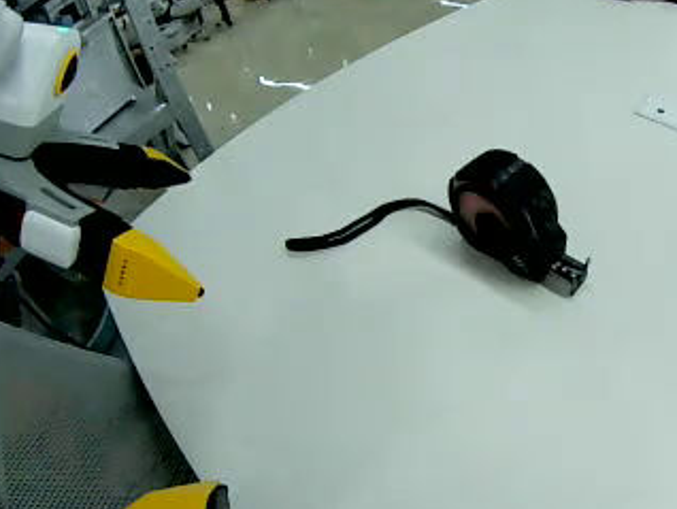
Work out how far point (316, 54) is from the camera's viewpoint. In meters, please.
2.882
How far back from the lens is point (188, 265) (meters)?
0.481
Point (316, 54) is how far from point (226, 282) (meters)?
2.805
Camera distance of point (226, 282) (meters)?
0.439
